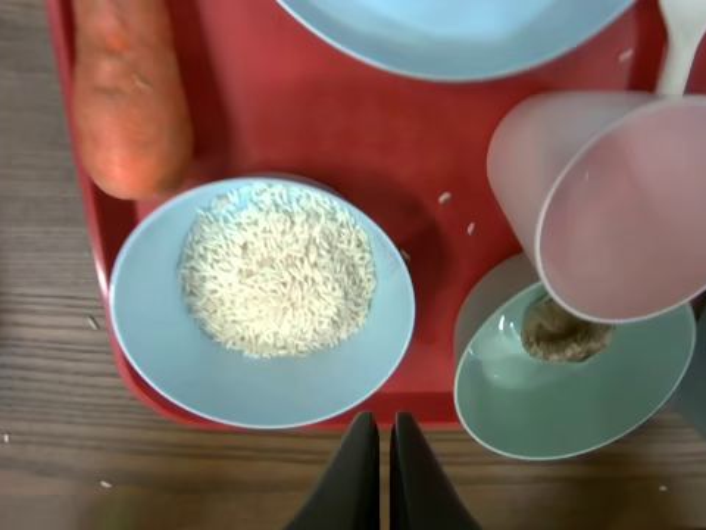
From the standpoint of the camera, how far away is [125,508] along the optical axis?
317mm

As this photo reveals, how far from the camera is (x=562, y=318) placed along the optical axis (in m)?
0.237

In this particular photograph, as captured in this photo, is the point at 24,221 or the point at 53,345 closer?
the point at 24,221

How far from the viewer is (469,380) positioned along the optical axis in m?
0.252

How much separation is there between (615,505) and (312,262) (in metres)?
0.320

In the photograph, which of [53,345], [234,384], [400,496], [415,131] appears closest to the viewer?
[400,496]

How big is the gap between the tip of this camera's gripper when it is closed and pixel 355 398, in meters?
0.130

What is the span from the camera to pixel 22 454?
0.949 ft

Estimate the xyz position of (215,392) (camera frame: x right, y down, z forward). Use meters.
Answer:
(-0.063, 0.059, 0.224)

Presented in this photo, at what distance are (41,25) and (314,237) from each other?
0.130 metres

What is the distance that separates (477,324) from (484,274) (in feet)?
0.137

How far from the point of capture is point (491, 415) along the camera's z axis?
259 mm

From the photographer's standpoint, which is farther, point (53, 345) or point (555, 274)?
point (53, 345)

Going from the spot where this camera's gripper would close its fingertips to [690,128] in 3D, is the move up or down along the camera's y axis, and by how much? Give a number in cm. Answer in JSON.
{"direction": "up", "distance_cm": 7.4}

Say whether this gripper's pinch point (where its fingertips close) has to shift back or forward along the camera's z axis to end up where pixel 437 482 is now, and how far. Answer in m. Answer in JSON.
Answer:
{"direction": "back", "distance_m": 0.030}

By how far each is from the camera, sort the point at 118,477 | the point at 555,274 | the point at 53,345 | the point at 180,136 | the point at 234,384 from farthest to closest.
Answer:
1. the point at 118,477
2. the point at 53,345
3. the point at 234,384
4. the point at 180,136
5. the point at 555,274

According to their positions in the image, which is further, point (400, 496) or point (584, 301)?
point (584, 301)

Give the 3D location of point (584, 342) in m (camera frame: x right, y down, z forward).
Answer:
(0.113, 0.038, 0.223)

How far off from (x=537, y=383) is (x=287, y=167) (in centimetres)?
18.7

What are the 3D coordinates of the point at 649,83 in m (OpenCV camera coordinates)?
(0.131, -0.081, 0.201)

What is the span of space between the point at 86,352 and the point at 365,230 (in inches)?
6.39

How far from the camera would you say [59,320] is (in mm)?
248

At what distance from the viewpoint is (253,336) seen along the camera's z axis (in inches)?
9.20

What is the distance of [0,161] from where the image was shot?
21.0 cm

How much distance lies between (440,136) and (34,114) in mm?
168

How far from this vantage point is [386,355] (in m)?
0.216

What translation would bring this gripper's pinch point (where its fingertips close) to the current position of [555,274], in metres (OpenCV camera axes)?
(0.060, -0.031, 0.057)
